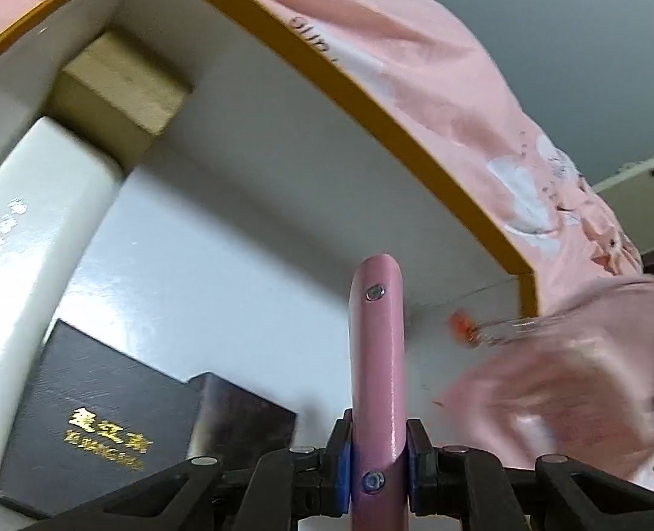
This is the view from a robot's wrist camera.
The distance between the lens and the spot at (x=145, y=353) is twenty-one centimetres.
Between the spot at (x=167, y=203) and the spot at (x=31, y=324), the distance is eleven centimetres.
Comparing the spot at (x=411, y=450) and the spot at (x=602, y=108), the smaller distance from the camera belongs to the spot at (x=411, y=450).
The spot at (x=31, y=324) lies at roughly sixteen centimetres from the camera.
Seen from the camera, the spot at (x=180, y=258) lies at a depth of twenty-four centimetres.
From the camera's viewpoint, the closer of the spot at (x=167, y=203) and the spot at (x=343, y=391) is the spot at (x=167, y=203).
